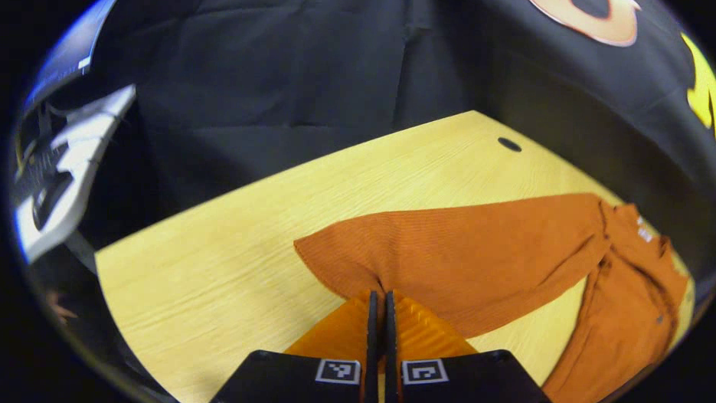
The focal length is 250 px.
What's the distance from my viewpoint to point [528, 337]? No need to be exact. approximately 13 cm
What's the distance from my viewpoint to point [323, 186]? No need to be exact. approximately 24 cm
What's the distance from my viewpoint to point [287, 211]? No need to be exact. approximately 20 cm
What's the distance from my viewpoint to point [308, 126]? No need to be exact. approximately 60 cm
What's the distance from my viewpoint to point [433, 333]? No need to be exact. approximately 9 cm
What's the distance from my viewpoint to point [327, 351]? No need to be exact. approximately 8 cm
